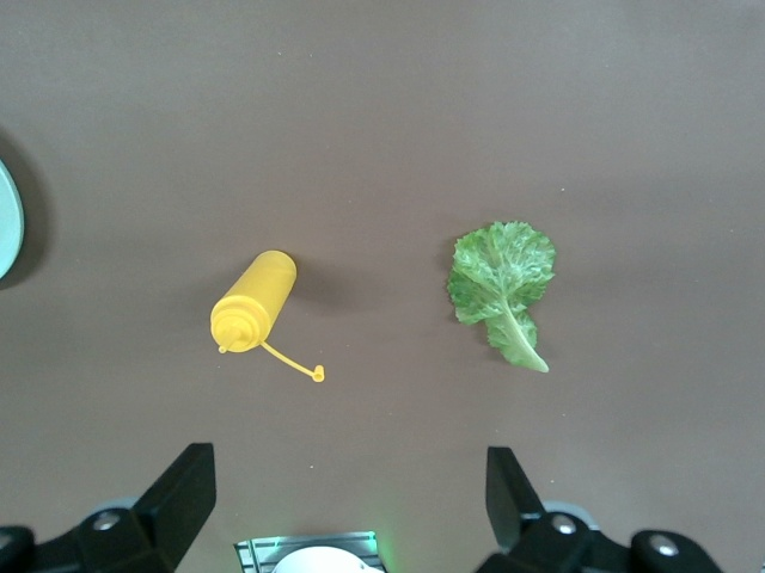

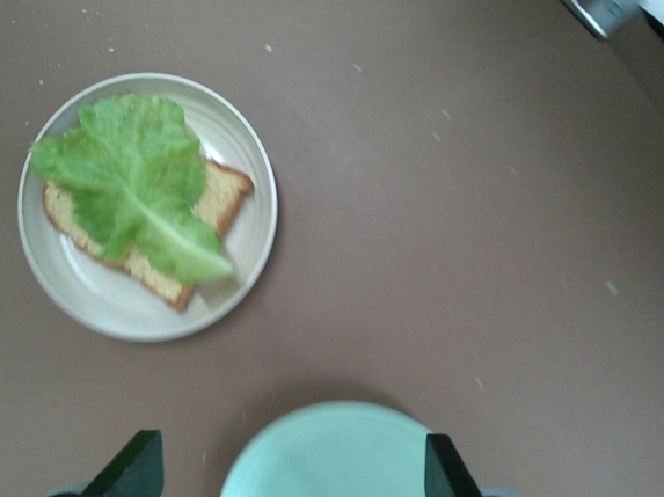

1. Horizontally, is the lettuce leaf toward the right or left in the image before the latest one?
right
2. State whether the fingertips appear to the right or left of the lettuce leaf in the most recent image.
right
